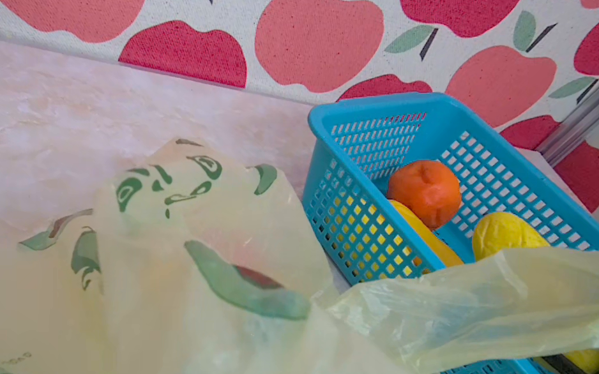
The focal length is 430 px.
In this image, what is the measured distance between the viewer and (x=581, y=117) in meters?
0.907

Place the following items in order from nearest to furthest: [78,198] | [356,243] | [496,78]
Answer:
[78,198]
[356,243]
[496,78]

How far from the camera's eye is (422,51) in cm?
71.9

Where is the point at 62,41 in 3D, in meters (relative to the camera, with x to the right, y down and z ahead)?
(-0.301, -0.175, 0.511)

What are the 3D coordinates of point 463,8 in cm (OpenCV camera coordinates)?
(21.1, -22.5, 69.4)

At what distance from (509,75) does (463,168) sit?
0.308m

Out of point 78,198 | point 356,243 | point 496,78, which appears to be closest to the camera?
point 78,198

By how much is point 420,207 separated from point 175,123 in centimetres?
27.4

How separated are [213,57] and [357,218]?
0.329m

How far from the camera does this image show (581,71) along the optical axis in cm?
85.2

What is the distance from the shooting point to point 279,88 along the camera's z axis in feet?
2.205

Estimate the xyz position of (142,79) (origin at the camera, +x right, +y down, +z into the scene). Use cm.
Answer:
(-19.7, -12.5, 51.8)

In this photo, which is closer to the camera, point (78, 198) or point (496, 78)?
point (78, 198)

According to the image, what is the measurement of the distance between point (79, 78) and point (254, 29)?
0.796ft

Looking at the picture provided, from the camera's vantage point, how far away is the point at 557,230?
52.0cm

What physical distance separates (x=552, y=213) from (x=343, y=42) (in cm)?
32.5

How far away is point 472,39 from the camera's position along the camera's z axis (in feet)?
2.414

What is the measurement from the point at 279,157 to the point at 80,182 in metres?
0.245

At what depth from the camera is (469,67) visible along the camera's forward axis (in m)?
0.770

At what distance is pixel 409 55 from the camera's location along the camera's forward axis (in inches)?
28.16

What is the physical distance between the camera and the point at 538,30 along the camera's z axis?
76.4cm
